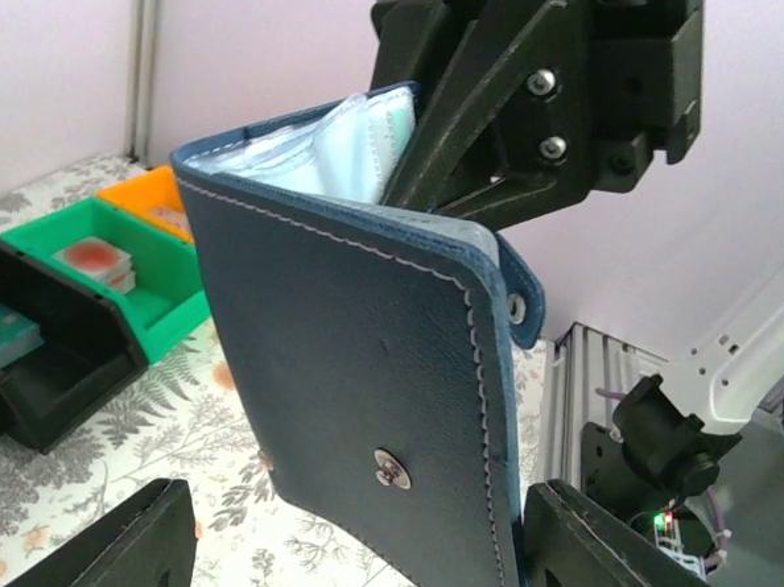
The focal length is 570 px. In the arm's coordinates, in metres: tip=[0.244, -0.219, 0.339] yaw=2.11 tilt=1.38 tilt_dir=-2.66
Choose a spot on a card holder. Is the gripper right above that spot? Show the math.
Card holder: pixel (372, 311)
Where the gripper would land: below the picture
Offset right in the picture ≈ -0.005 m
Offset up in the picture ≈ 0.017 m
Picture right, in the arm's axes = (cos(yaw), sin(yaw)) = (cos(2.11), sin(2.11)) = (-0.513, 0.858)
Picture up, in the arm's axes = (-sin(yaw), cos(yaw)) = (-0.858, -0.513)
Move = offset right * picture right + offset up * picture up = -0.005 * (-0.513, 0.858) + 0.017 * (-0.858, -0.513) = (-0.012, -0.013) m
Goal = tip + move = (0.244, -0.219) + (-0.012, -0.013) = (0.232, -0.232) m
Distance to move = sqrt((-0.012)^2 + (-0.013)^2) = 0.018 m
Lined up (within 0.02 m)? 0.018 < 0.02, so yes
